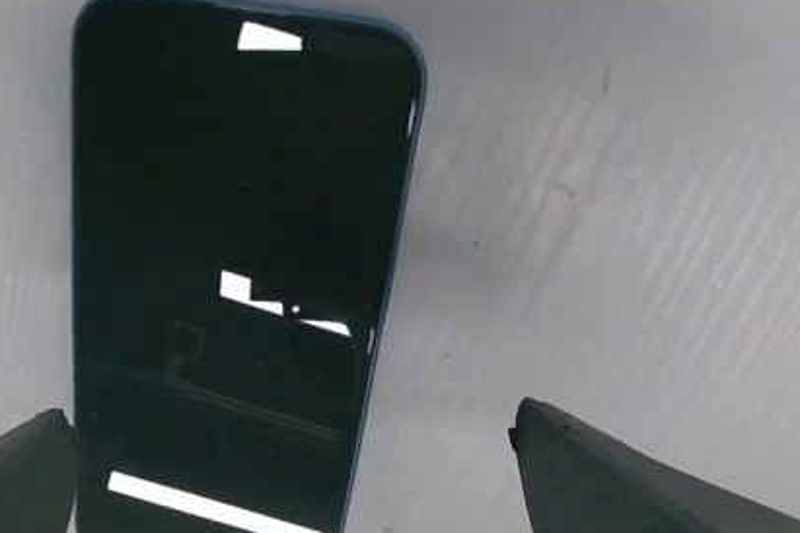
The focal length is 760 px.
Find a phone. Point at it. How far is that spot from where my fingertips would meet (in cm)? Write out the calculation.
Where the fingertips would meet: at (295, 419), depth ≈ 14.9 cm
Phone: at (246, 133), depth ≈ 15.5 cm
Forward = object depth - fingertip depth = 15.5 - 14.9 = 0.6 cm
Right of the fingertips ≈ -1.0 cm
Down from the fingertips ≈ -5.8 cm
Straight-line distance = √(forward² + right² + down²) = √(0.6² + (-1.0)² + (-5.8)²) = 5.9 cm
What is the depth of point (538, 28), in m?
0.151
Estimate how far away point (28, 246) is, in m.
0.176
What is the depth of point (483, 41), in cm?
15.2
